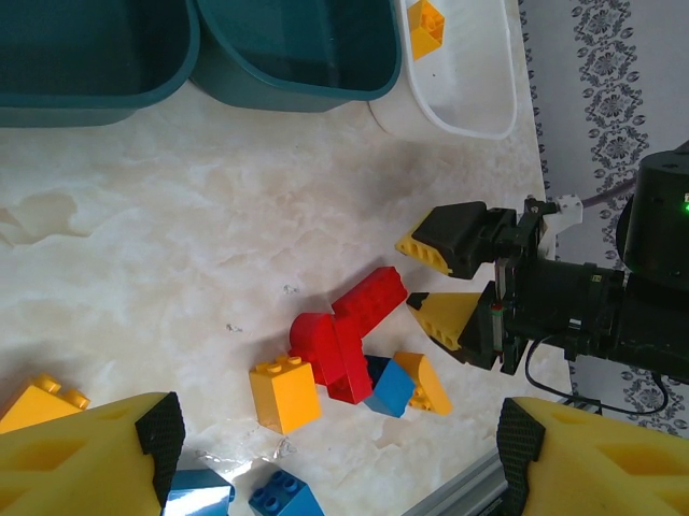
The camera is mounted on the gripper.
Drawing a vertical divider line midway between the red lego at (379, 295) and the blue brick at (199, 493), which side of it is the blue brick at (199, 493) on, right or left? left
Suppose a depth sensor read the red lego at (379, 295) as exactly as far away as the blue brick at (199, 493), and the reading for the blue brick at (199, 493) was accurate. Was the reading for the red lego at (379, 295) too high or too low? too low
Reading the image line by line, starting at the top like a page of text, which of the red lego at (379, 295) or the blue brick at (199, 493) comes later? the blue brick
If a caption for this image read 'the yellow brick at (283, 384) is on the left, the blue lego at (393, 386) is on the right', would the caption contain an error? no
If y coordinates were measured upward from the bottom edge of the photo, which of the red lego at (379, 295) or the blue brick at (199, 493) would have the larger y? the red lego
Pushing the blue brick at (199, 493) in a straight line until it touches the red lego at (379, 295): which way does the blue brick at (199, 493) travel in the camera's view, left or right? right
